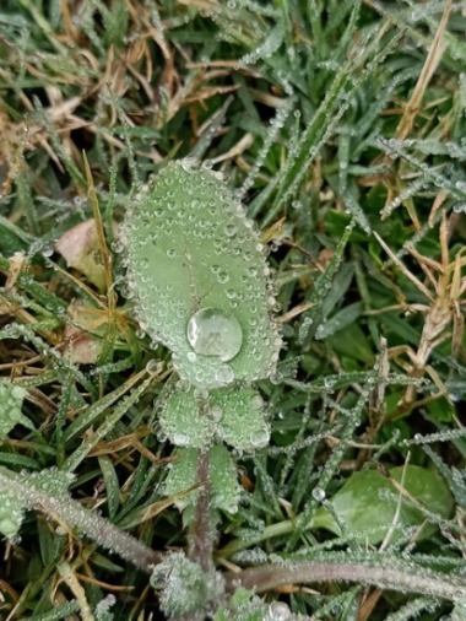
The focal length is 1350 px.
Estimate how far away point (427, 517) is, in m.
0.167
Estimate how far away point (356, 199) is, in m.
0.179
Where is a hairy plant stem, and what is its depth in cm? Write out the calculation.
Location: (202, 520)
Endpoints: (202, 452), (202, 568)
Size in the image = 568 - 452 = 116 px
Physical size: about 1.4 cm
Depth = focal length * physical size / size in the image = 1350 * 1.4 / 116 = 16.3 cm
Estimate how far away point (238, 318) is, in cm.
15.3
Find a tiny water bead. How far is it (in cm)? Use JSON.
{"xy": [215, 334], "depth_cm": 15.2}
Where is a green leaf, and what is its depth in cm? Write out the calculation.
Location: (200, 277)
Endpoints: (166, 167), (234, 378)
Size in the image = sqrt((234 - 166)^2 + (378 - 167)^2) = 222 px
Physical size: about 2.5 cm
Depth = focal length * physical size / size in the image = 1350 * 2.5 / 222 = 15.2 cm
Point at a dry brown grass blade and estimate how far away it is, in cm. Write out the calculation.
Location: (404, 268)
Endpoints: (374, 232), (432, 301)
Size in the image = sqrt((432 - 374)^2 + (301 - 232)^2) = 90 px
Physical size: about 1.2 cm
Depth = focal length * physical size / size in the image = 1350 * 1.2 / 90 = 18.0 cm
